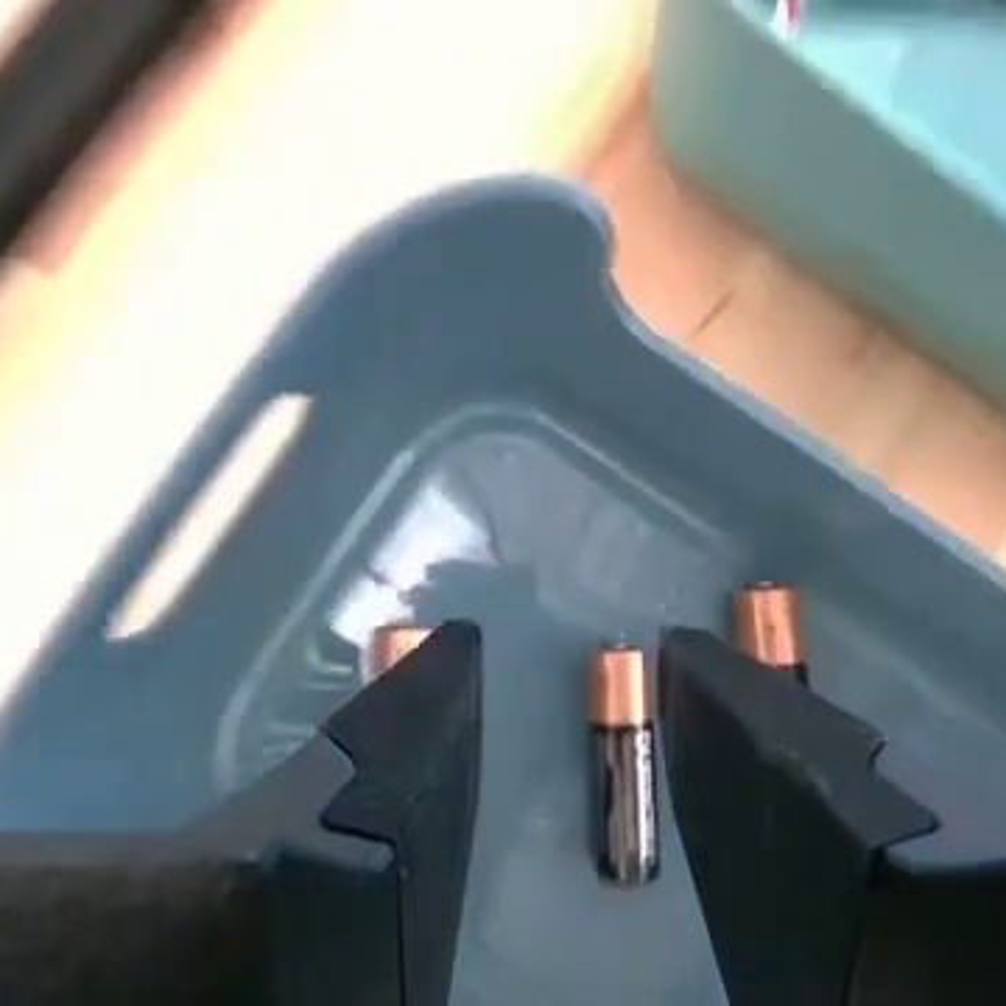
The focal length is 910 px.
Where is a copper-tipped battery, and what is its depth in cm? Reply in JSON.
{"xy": [627, 814], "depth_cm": 18.6}
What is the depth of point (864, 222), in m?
0.166
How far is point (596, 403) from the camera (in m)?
0.184
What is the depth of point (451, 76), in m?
0.208
